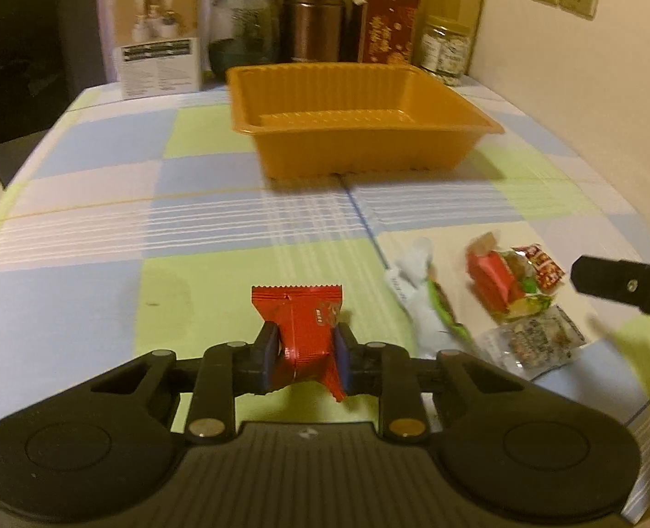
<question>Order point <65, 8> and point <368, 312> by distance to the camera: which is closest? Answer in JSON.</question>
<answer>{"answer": "point <368, 312>"}</answer>
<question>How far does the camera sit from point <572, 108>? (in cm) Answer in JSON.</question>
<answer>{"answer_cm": 45.5}</answer>
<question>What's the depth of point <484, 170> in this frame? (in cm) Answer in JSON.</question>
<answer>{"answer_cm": 37.1}</answer>
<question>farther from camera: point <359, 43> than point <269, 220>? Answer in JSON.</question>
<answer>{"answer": true}</answer>
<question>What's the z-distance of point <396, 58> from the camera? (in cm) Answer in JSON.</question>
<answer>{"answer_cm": 54.7}</answer>
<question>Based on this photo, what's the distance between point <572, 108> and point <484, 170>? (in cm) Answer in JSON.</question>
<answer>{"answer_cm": 32.0}</answer>
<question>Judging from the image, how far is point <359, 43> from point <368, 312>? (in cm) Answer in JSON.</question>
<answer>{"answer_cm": 52.5}</answer>
